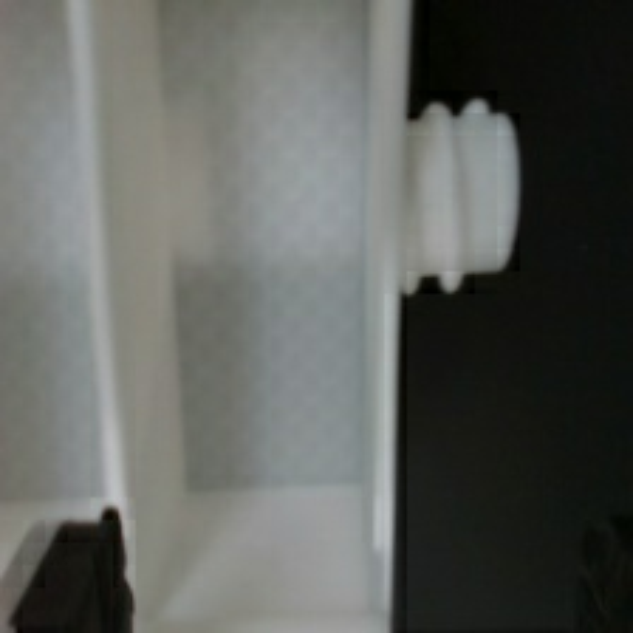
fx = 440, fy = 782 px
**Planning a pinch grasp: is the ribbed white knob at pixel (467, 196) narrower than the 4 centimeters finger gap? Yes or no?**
Yes

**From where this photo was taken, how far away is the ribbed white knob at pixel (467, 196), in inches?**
3.8 inches

